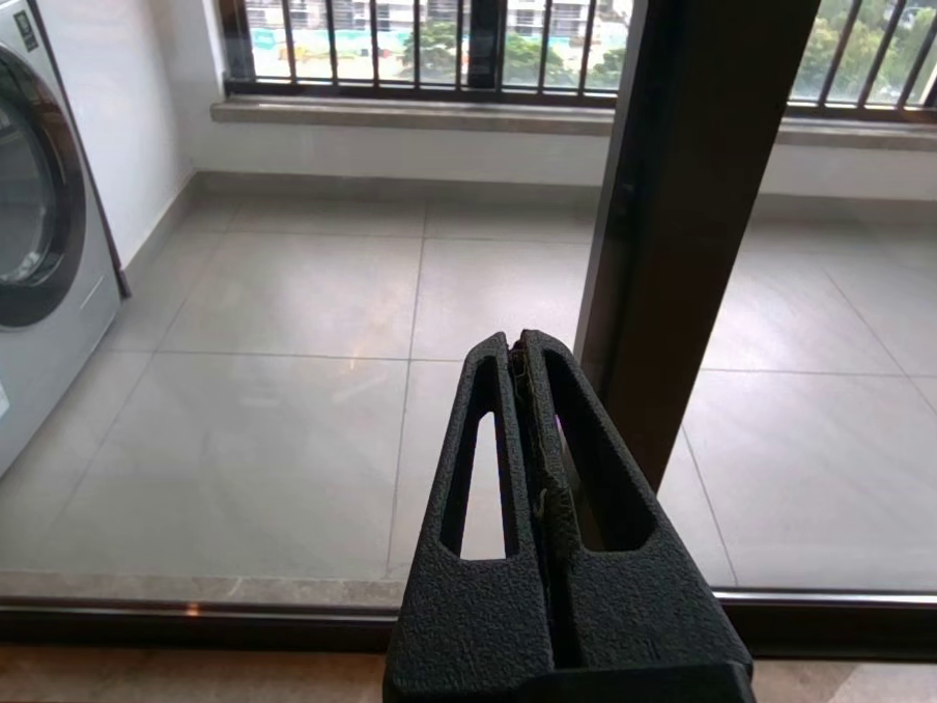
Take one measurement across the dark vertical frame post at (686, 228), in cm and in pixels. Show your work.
Actual size ≈ 12.2 cm
Opposite edges: (601, 201), (738, 245)
Apparent size = √((738 − 601)² + (245 − 201)²) = 144 px
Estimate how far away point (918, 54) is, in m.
2.018
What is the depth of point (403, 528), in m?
1.234
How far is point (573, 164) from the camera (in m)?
2.152
